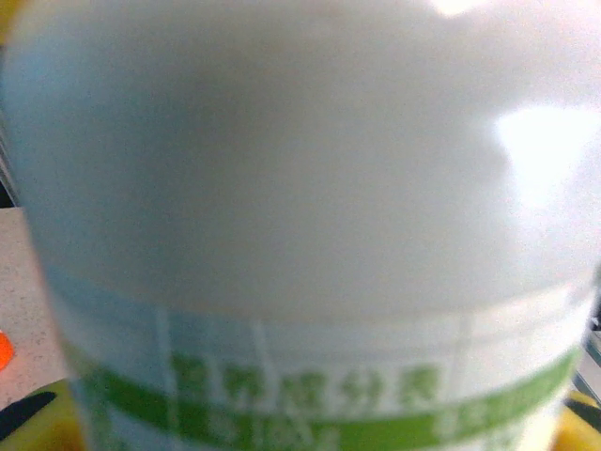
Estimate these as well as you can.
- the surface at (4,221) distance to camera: 55.5 centimeters.
